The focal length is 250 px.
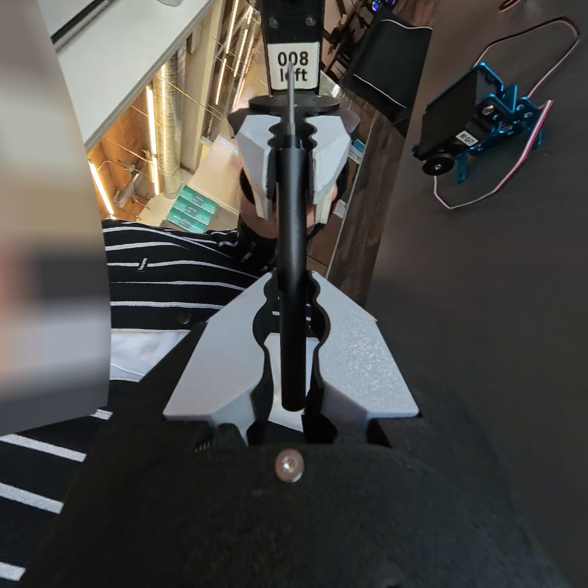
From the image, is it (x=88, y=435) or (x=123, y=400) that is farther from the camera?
(x=88, y=435)

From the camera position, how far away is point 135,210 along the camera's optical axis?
185.34 inches

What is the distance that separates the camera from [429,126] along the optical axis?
186 millimetres

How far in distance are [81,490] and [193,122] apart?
5.35 metres

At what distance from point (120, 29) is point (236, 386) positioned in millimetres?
3671

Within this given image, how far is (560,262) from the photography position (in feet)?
0.42

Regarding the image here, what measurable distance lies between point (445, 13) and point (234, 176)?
10.420ft

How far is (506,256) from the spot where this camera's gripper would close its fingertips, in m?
0.14

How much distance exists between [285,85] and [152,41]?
3440mm

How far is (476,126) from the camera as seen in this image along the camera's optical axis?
0.520 ft

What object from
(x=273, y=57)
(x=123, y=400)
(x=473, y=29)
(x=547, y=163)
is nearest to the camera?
(x=123, y=400)

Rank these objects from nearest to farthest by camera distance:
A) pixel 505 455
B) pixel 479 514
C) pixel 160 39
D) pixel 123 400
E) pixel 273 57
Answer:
pixel 479 514 < pixel 123 400 < pixel 505 455 < pixel 273 57 < pixel 160 39

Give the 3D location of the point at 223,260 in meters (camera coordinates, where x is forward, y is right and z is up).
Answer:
(0.325, -0.093, 0.044)

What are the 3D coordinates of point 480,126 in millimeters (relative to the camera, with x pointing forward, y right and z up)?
(159, 121, 108)

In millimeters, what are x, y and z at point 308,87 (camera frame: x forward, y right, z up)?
(209, 12, 175)

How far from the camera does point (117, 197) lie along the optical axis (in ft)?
13.76

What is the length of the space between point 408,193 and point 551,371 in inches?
8.62

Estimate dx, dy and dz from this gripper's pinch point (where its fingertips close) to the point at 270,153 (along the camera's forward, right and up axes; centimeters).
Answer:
(-3.0, -1.0, 5.7)

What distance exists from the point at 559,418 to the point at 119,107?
10.391ft

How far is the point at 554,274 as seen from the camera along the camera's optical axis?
129 millimetres

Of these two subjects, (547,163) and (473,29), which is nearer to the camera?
(547,163)

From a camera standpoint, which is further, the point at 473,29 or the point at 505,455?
the point at 473,29

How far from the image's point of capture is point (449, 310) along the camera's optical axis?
0.17 metres

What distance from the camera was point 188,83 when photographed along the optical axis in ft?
12.27

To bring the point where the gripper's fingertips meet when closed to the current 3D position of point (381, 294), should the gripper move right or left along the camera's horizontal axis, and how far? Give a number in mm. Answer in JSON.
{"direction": "right", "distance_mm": 87}

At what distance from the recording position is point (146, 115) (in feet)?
11.16

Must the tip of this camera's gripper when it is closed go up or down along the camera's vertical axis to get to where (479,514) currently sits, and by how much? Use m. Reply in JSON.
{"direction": "down", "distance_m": 0.052}
